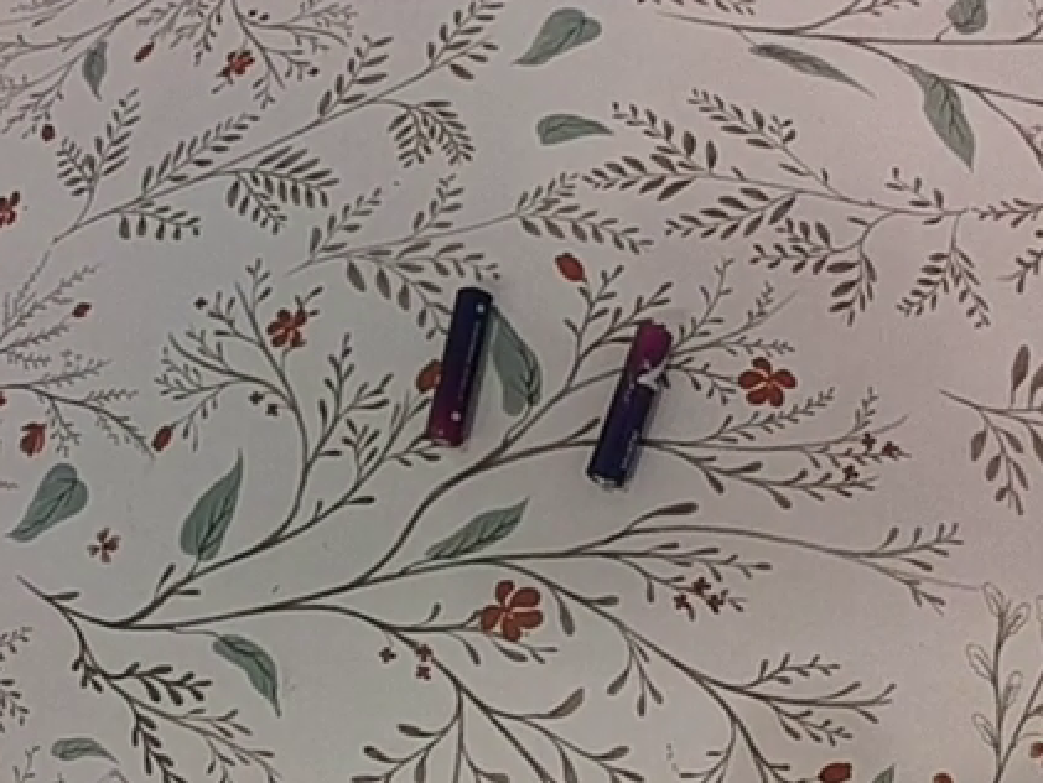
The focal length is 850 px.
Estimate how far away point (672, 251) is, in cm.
22.6
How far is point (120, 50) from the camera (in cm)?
30.8
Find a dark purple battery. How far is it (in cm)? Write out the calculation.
Location: (632, 402)
Edge pixels: (605, 484), (660, 324)
Size in the image = √((660 - 605)² + (484 - 324)²) = 169 px
True size ≈ 4.4 cm
Depth = focal length · true size / size in the image = 850 · 4.4 / 169 = 22.1 cm
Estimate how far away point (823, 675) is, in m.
0.187
